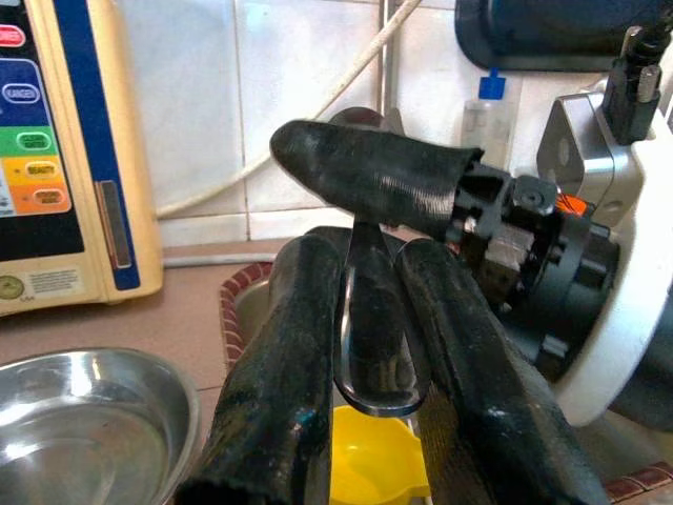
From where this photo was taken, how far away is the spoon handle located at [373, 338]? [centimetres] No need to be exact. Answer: That's 9 cm.
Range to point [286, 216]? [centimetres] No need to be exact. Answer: Roughly 54 cm from the viewpoint.
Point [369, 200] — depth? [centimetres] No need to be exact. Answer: Looks like 13 cm.
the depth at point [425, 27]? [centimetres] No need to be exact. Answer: I'd estimate 51 cm.
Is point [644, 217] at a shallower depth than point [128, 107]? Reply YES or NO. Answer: YES.
